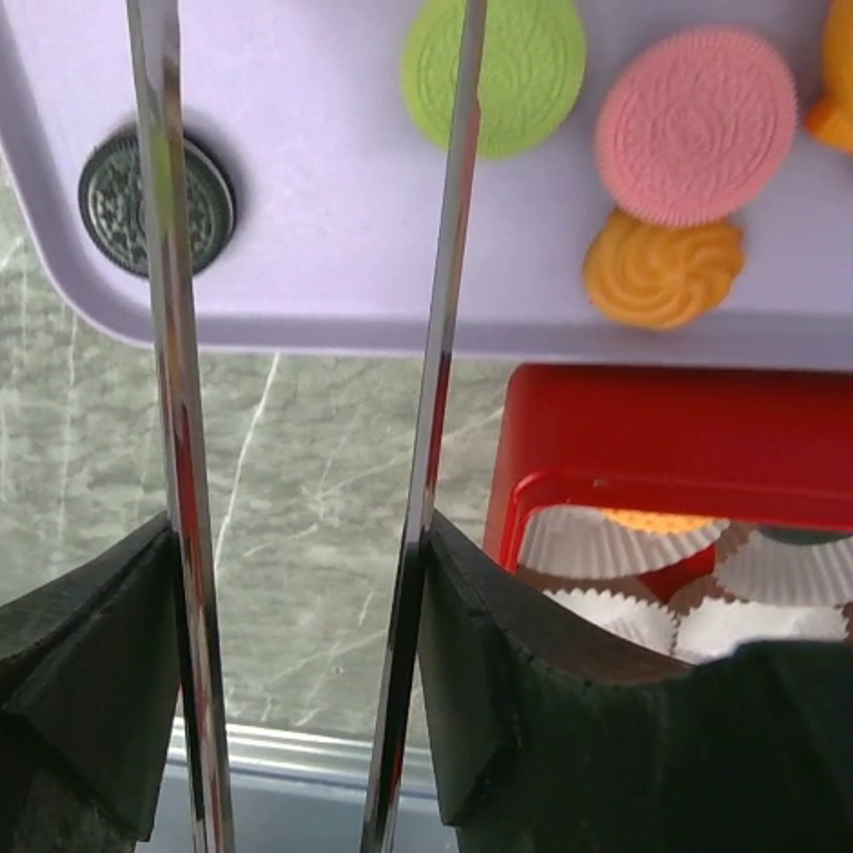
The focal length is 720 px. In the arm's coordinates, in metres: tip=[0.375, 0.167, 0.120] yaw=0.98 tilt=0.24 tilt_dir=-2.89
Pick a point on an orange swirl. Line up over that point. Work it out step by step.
Orange swirl: pixel (657, 271)
Spot straight below the gripper: (372, 281)
Error right in the picture ≈ 0.080 m
Error up in the picture ≈ 0.017 m
Picture right, in the arm's axes = (cos(yaw), sin(yaw)) = (cos(0.98), sin(0.98)) = (0.557, 0.830)
Picture up, in the arm's axes = (-sin(yaw), cos(yaw)) = (-0.830, 0.557)
Move = error right × picture right + error up × picture up = 0.080 × (0.557, 0.830) + 0.017 × (-0.830, 0.557) = (0.030, 0.076) m
Goal = tip + move = (0.375, 0.167) + (0.030, 0.076) = (0.405, 0.243) m
Distance to move = √(0.030² + 0.076²) = 0.082 m
Lined up before moving (within 0.02 m)? 0.082 ≥ 0.02, so no
